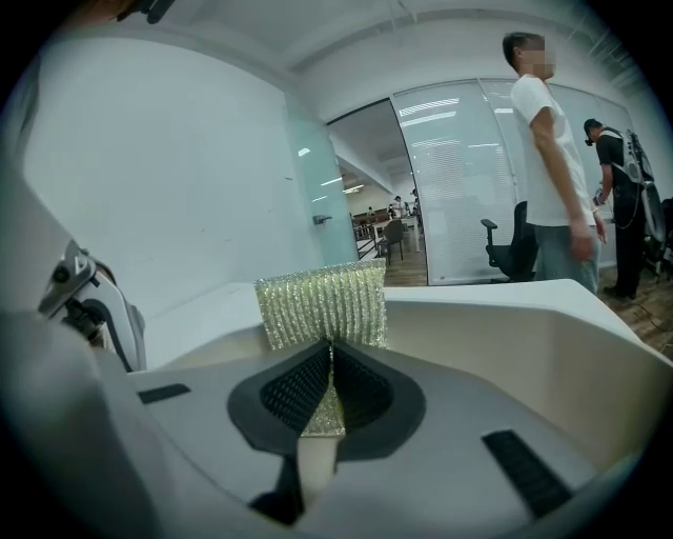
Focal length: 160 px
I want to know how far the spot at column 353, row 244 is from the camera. It's about 210.6 cm away.
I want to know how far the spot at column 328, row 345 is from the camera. It's about 10.1 cm away.
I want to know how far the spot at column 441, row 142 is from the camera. It's about 128.9 cm away.
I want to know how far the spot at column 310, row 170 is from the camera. It's about 148.0 cm away.
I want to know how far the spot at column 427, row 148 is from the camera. It's about 138.7 cm away.
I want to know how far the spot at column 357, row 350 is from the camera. It's about 9.5 cm away.
